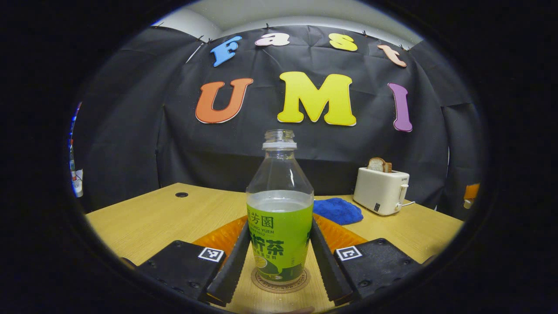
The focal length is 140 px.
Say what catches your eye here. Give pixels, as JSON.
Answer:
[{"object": "coaster", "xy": [280, 288]}]

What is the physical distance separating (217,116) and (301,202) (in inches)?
21.45

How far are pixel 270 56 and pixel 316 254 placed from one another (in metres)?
0.77

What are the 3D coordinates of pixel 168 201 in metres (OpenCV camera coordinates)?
(-0.353, 0.155, 0.318)

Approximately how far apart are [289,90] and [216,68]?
1.500 feet

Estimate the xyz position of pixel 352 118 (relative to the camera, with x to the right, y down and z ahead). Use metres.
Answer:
(0.291, -0.180, 0.467)

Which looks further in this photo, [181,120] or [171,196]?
[181,120]

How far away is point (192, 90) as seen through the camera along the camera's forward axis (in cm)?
52.7

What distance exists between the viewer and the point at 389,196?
0.28 meters

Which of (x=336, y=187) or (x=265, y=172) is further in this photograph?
(x=336, y=187)

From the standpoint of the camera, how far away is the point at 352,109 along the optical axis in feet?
1.53

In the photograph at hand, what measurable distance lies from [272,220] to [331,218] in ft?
0.95

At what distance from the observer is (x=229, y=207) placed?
1.187 ft

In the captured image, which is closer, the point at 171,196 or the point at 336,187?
the point at 171,196

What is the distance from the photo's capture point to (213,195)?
446 mm

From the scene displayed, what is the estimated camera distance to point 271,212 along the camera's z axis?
0.09 meters

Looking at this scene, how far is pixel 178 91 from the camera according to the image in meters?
0.52

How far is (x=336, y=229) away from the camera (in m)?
0.10
